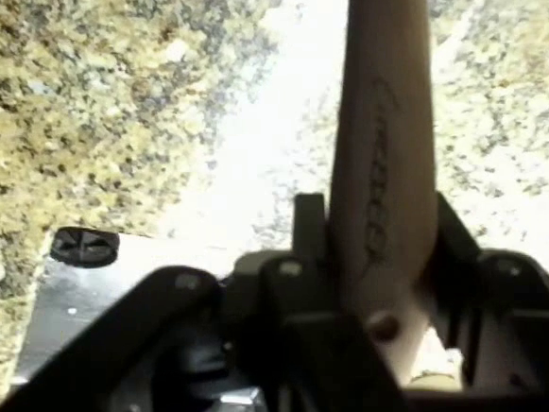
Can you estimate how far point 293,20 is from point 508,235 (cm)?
approx. 31.0 centimeters
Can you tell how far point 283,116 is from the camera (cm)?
approx. 49.0 centimeters
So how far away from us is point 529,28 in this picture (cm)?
approx. 46.1 centimeters
